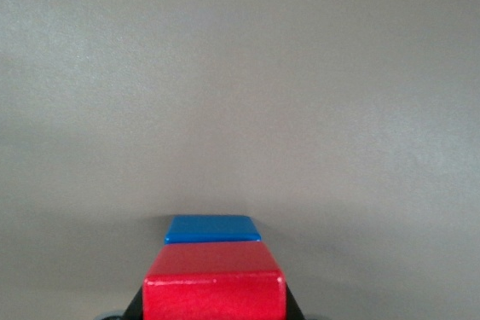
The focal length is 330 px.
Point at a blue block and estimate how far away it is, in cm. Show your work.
Position in the image: (187, 229)
Edge pixels: (168, 229), (255, 227)
Size in pixels = sqrt((255 - 168)**2 + (229 - 227)**2) = 87 px
Real size ~ 4.8 cm
Distance = focal length * real size / size in pixels = 330 * 4.8 / 87 = 18.2 cm
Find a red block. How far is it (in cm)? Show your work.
Position in the image: (214, 295)
Edge pixels: (144, 311), (285, 311)
Size in pixels = 285 - 144 = 141 px
Real size ~ 5.1 cm
Distance = focal length * real size / size in pixels = 330 * 5.1 / 141 = 11.9 cm
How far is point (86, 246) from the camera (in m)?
0.206
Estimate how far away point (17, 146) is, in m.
0.195
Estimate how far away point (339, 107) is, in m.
0.215
